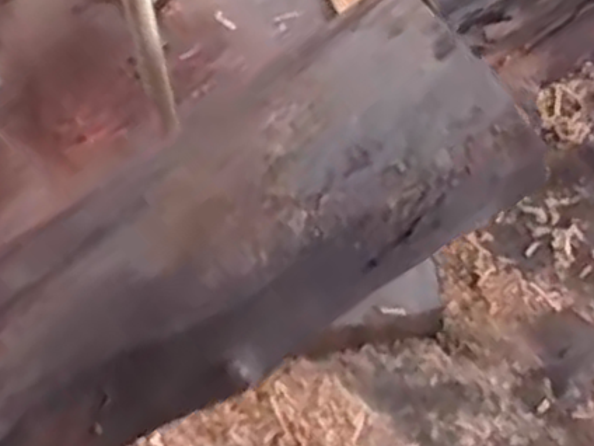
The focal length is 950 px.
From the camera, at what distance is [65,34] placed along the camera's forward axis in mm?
2143

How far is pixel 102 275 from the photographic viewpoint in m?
0.843

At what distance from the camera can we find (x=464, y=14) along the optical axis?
62.52 inches

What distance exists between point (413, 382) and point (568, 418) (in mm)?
265

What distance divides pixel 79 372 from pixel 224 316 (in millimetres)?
134

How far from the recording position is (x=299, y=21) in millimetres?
1932

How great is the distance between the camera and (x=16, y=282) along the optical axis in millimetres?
858

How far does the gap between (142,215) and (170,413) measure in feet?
0.583

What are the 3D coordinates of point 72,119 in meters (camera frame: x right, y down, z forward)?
(-0.430, -0.198, 1.870)

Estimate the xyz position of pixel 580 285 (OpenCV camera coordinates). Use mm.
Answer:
(505, 111, 1665)

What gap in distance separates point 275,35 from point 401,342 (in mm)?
680

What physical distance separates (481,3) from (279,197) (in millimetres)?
852

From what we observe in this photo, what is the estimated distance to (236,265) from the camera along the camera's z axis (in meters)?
0.842

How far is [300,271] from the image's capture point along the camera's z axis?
2.767 feet

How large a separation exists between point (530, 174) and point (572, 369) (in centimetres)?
85.5

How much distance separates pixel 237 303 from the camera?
2.749ft

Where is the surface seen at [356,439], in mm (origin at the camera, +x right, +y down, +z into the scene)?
(100, 360, 1586)

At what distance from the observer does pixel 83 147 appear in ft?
6.064
